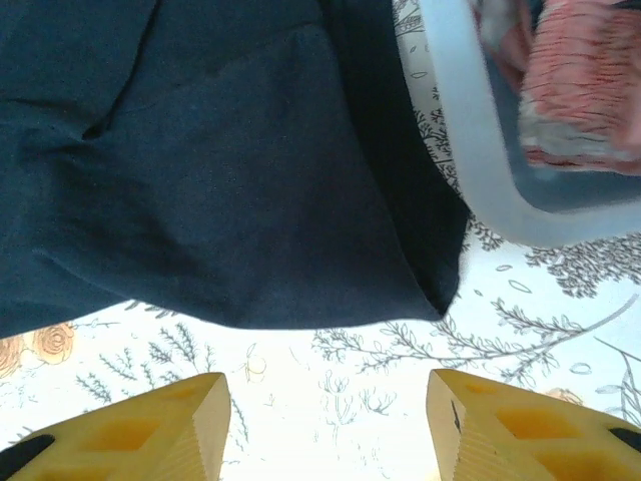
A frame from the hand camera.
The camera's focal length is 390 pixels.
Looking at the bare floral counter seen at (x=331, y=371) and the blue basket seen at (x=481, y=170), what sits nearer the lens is the blue basket.
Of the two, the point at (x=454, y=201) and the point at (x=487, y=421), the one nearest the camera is the point at (x=487, y=421).
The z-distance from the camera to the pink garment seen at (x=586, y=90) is 108 millimetres.
